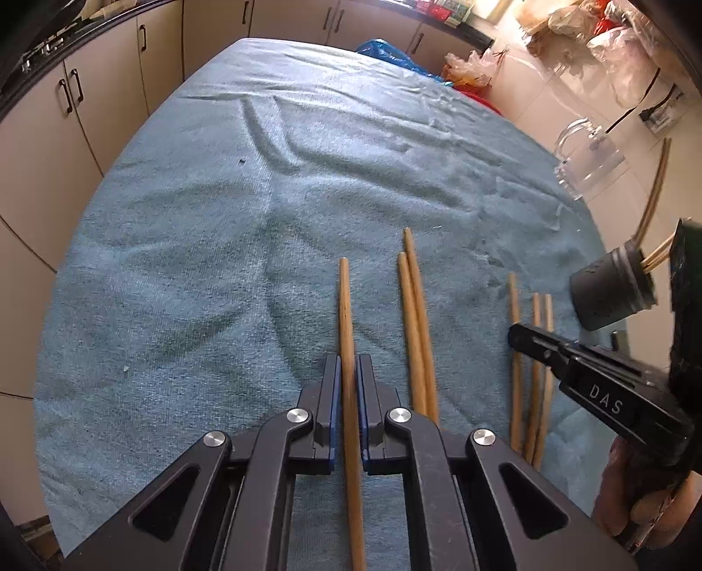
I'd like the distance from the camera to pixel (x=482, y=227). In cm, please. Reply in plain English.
Looking through the camera, pixel (x=482, y=227) is about 20.6 cm away.
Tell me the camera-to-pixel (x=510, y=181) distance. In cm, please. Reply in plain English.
The camera is separated from pixel (x=510, y=181) by 26.3 cm.
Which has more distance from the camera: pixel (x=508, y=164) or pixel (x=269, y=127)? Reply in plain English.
From the camera's viewpoint, the farther of pixel (x=269, y=127) and pixel (x=508, y=164) is pixel (x=508, y=164).
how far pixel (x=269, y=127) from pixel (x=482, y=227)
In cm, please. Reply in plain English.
The estimated distance from pixel (x=482, y=227) to pixel (x=269, y=127) is 19.5 cm.
